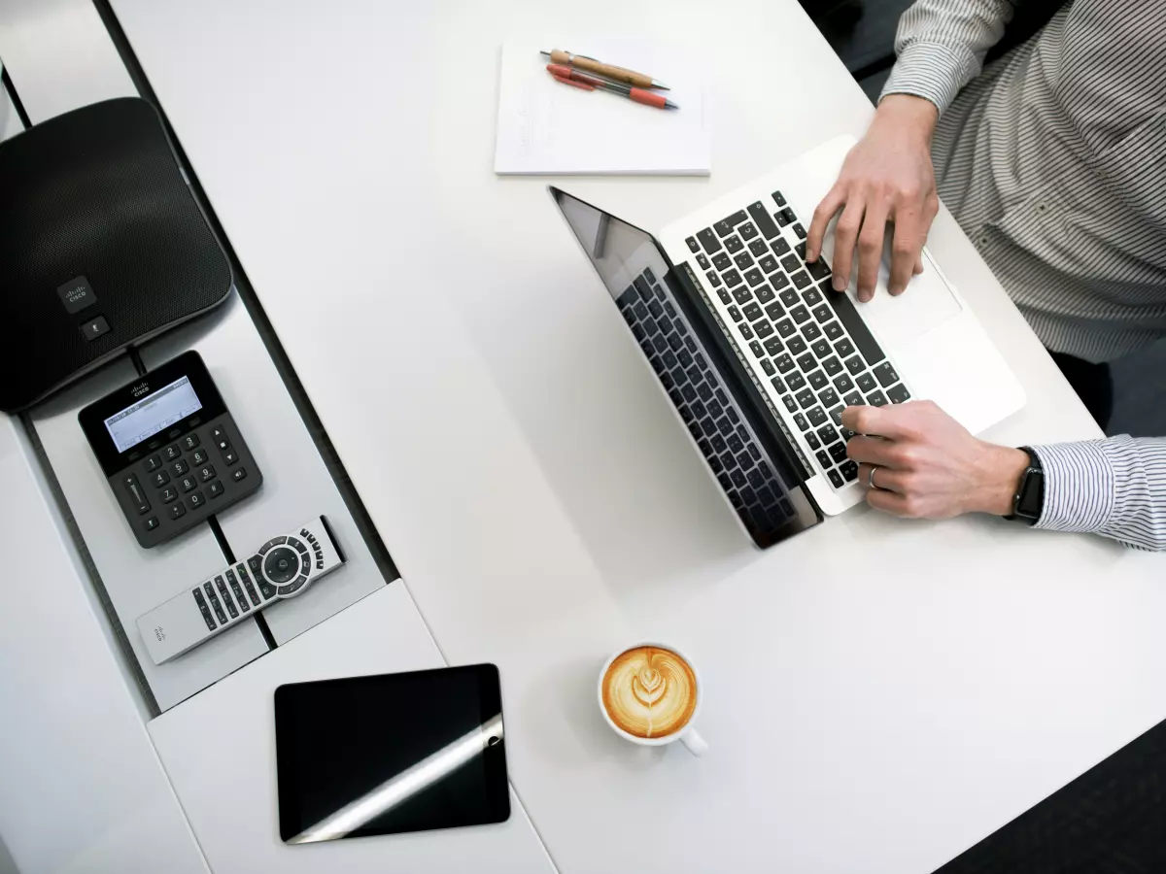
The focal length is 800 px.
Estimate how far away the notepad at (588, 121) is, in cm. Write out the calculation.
Edge pixels: (497, 107), (707, 107)
Physical size across the view ≈ 23.2 cm
Size in the image = 707 − 497 = 210 px
Depth = focal length × physical size ÷ size in the image = 800 × 23.2 ÷ 210 = 88.4 cm
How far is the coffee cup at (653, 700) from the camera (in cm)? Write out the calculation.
Edge pixels: (653, 644), (653, 746)
Physical size across the view ≈ 9.1 cm
Size in the image = 746 − 644 = 102 px
Depth = focal length × physical size ÷ size in the image = 800 × 9.1 ÷ 102 = 71.4 cm
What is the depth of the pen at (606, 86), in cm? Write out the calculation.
Edge pixels: (546, 70), (678, 107)
Physical size across the view ≈ 15.2 cm
Size in the image = √((678 − 546)² + (107 − 70)²) = 137 px
Depth = focal length × physical size ÷ size in the image = 800 × 15.2 ÷ 137 = 88.8 cm
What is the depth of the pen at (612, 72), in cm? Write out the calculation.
Edge pixels: (541, 51), (668, 89)
Physical size across the view ≈ 14.6 cm
Size in the image = √((668 − 541)² + (89 − 51)²) = 133 px
Depth = focal length × physical size ÷ size in the image = 800 × 14.6 ÷ 133 = 87.8 cm
